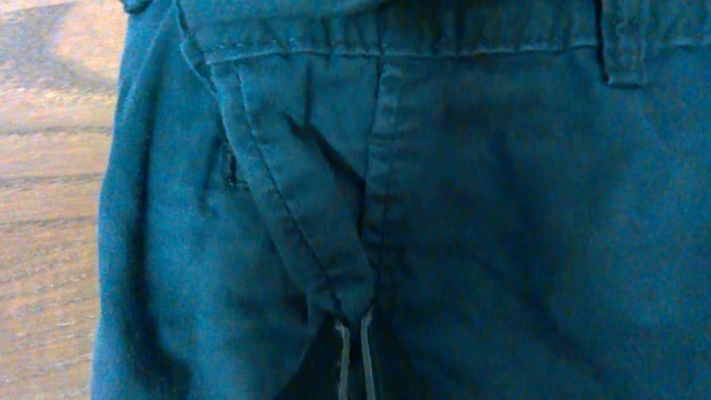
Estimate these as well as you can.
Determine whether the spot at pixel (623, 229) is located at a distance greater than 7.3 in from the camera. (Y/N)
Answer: N.
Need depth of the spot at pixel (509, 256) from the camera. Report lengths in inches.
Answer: 3.9 in.
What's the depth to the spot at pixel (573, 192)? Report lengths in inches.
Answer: 3.9 in.
